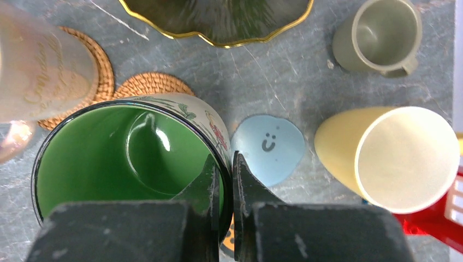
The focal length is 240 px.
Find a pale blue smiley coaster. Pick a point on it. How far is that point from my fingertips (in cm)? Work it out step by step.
Where the fingertips would meet: pixel (227, 158), depth ≈ 15.0 cm
Pale blue smiley coaster: pixel (267, 139), depth ≈ 26.8 cm
Ahead = object depth - fingertip depth = 26.8 - 15.0 = 11.8 cm
Right of the fingertips ≈ 4.4 cm
Down from the fingertips ≈ -0.8 cm
Distance = sqrt(ahead^2 + right^2 + down^2) = sqrt(11.8^2 + 4.4^2 + (-0.8)^2) = 12.6 cm
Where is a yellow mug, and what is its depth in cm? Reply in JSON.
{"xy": [388, 149], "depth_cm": 23.1}
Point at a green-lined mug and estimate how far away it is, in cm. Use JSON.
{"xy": [126, 151], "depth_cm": 17.2}
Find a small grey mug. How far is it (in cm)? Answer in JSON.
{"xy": [378, 35], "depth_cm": 24.8}
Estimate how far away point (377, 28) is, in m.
0.24
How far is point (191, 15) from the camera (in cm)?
23.1
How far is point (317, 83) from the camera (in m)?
0.27
